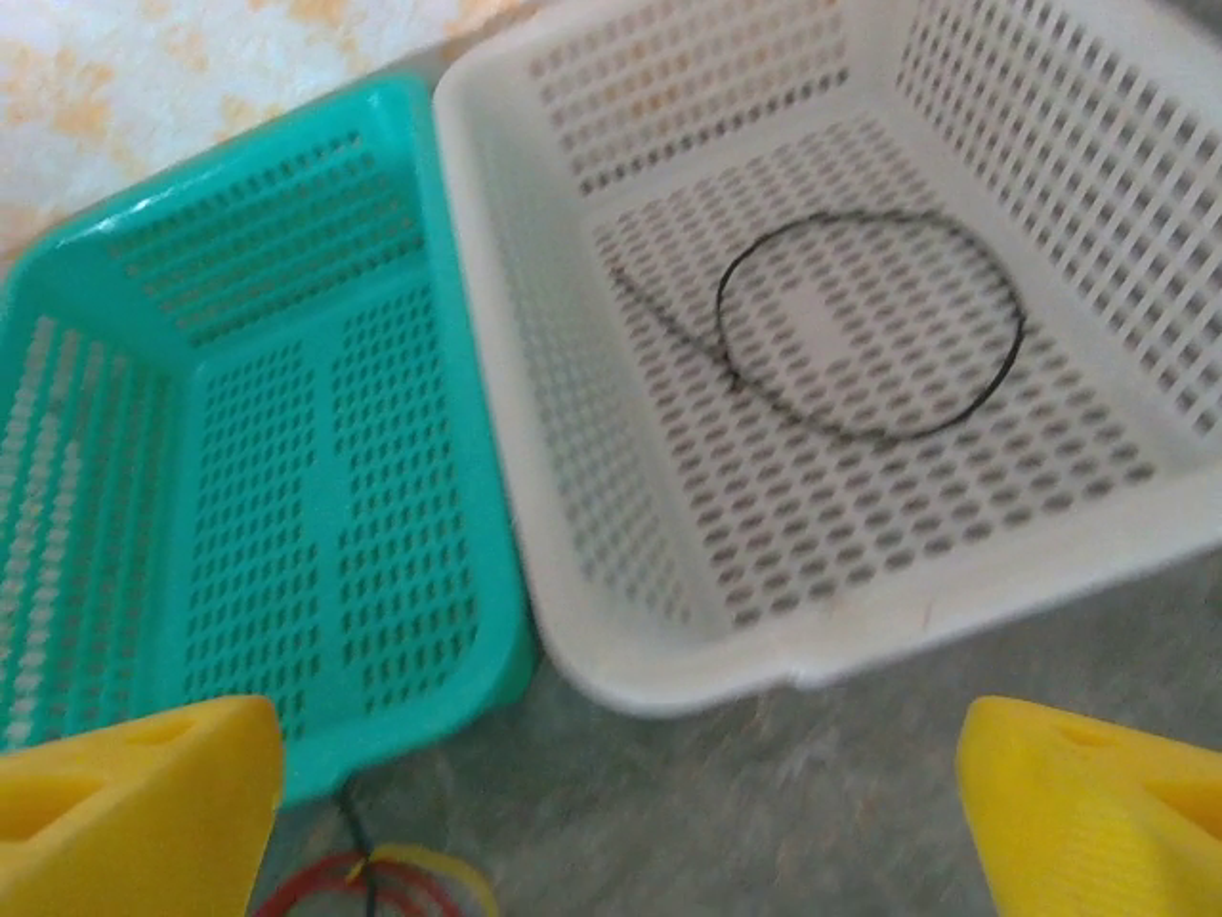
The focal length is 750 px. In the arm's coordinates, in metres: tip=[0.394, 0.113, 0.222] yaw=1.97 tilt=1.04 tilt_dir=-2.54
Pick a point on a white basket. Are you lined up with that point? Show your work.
White basket: pixel (718, 553)
Going straight down, the gripper lands at: (811, 844)
Error right in the image ≈ -0.023 m
Error up in the image ≈ 0.111 m
Image right, in the arm's axes = (cos(yaw), sin(yaw)) = (cos(1.97), sin(1.97)) = (-0.389, 0.921)
Image up, in the arm's axes = (-sin(yaw), cos(yaw)) = (-0.921, -0.389)
Move = error right * image right + error up * image up = -0.023 * (-0.389, 0.921) + 0.111 * (-0.921, -0.389) = (-0.093, -0.064) m
Goal = tip + move = (0.394, 0.113) + (-0.093, -0.064) = (0.301, 0.049) m
Length of the move = sqrt((-0.093)^2 + (-0.064)^2) = 0.113 m
Lined up (within 0.02 m)? 0.113 >= 0.02, so no
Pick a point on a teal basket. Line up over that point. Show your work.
Teal basket: pixel (252, 501)
Going straight down, the gripper lands at: (811, 844)
Error right in the image ≈ -0.280 m
Error up in the image ≈ 0.176 m
Image right, in the arm's axes = (cos(yaw), sin(yaw)) = (cos(1.97), sin(1.97)) = (-0.389, 0.921)
Image up, in the arm's axes = (-sin(yaw), cos(yaw)) = (-0.921, -0.389)
Move = error right * image right + error up * image up = -0.280 * (-0.389, 0.921) + 0.176 * (-0.921, -0.389) = (-0.053, -0.326) m
Goal = tip + move = (0.394, 0.113) + (-0.053, -0.326) = (0.341, -0.213) m
Length of the move = sqrt((-0.053)^2 + (-0.326)^2) = 0.330 m
Lined up before moving (within 0.02 m)? 0.330 >= 0.02, so no
